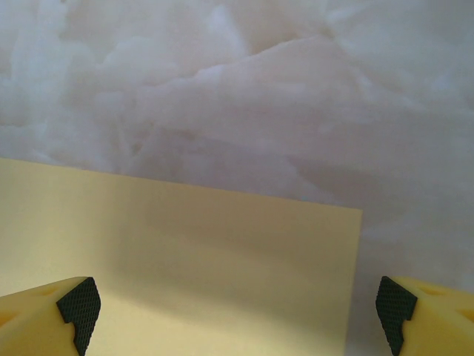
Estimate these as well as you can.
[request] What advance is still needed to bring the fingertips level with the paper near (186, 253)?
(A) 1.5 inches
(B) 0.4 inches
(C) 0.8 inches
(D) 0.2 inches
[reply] (C)
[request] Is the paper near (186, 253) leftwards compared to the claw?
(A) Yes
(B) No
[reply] (A)
